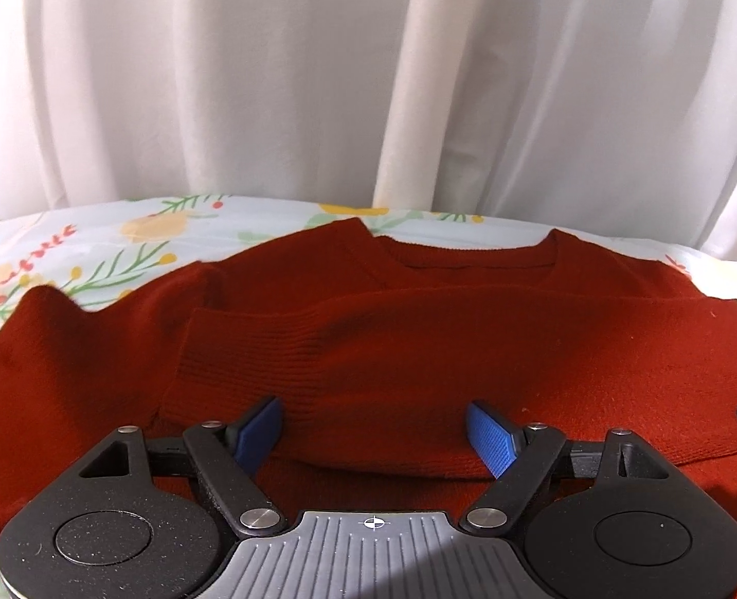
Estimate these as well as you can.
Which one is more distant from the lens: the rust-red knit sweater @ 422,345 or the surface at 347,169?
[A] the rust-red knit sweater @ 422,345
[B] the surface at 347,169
[B]
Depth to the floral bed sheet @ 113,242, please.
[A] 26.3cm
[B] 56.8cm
[A]
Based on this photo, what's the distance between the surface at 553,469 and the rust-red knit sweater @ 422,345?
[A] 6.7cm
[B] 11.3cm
[B]
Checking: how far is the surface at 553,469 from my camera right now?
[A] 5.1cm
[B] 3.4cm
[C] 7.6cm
[C]
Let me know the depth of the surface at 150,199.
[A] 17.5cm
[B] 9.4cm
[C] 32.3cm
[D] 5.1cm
[C]
